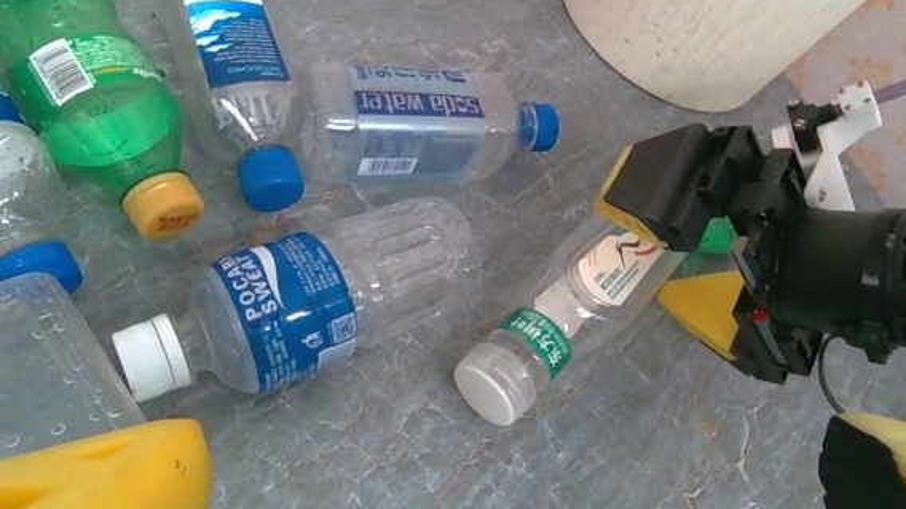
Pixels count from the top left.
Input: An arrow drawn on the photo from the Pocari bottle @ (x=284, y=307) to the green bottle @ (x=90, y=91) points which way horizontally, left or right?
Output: Left
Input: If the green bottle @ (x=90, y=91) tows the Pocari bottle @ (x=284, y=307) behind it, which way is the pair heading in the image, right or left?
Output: Left
